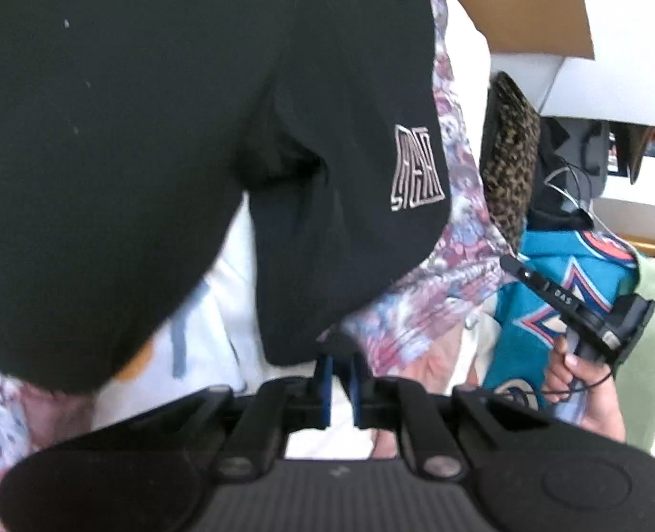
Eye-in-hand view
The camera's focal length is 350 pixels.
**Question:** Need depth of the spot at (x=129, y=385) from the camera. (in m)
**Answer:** I'd say 0.131 metres.

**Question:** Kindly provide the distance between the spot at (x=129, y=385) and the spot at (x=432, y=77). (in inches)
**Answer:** Somewhere around 14.3 inches.

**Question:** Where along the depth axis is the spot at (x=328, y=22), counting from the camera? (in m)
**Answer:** 0.183 metres or so.

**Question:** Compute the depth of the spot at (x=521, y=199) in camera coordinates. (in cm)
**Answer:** About 44.7 centimetres.

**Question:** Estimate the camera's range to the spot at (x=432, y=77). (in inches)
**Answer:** Around 12.4 inches.

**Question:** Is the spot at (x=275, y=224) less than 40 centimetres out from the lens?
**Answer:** Yes.

